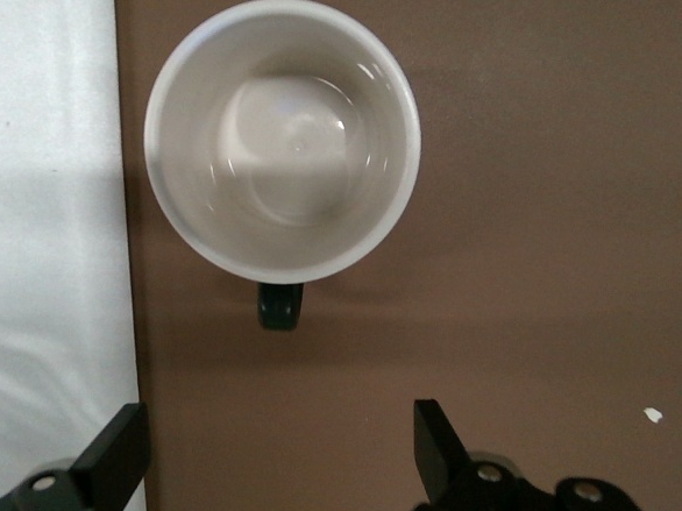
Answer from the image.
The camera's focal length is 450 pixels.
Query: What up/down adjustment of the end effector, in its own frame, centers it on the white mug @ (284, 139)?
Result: 0.106m up
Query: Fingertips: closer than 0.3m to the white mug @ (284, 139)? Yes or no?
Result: Yes
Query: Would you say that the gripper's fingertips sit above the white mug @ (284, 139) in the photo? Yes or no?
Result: No
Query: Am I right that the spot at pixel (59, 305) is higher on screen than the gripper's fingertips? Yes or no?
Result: Yes
